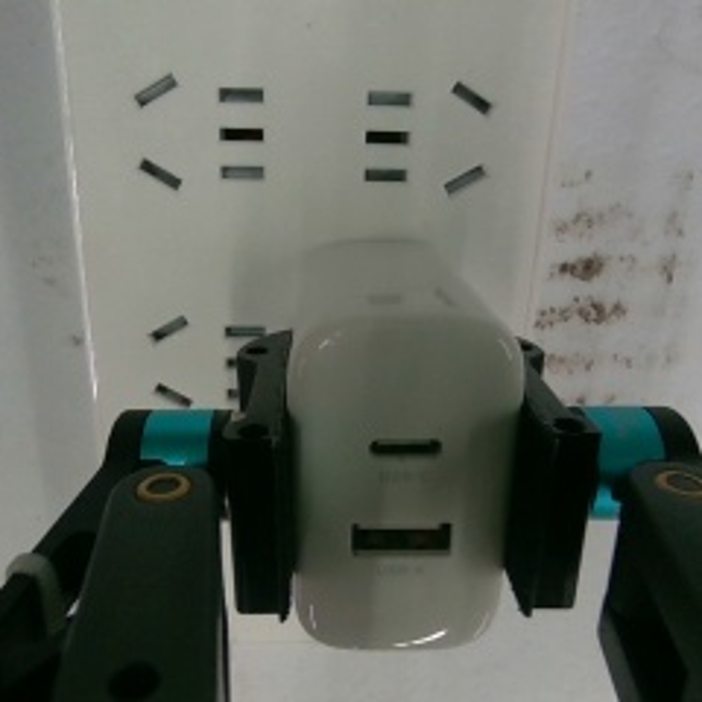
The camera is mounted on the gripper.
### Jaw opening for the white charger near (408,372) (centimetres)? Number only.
2.8

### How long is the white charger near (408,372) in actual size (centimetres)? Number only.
6.8

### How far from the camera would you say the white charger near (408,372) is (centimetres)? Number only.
8.0

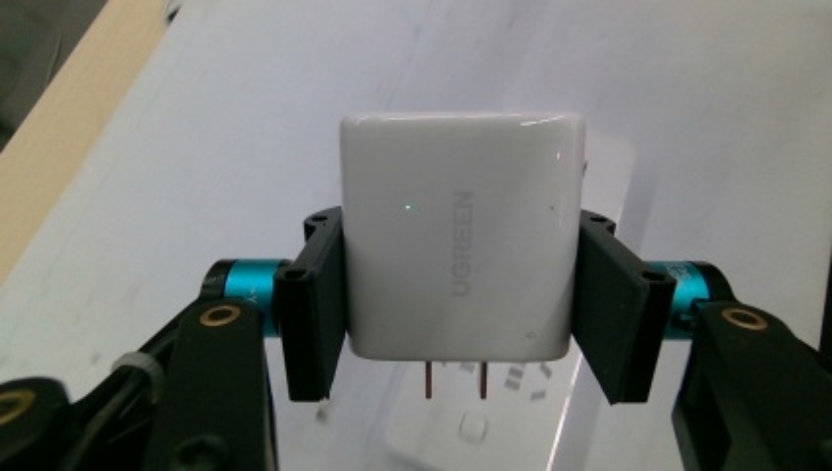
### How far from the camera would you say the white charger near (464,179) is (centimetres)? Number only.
8.5

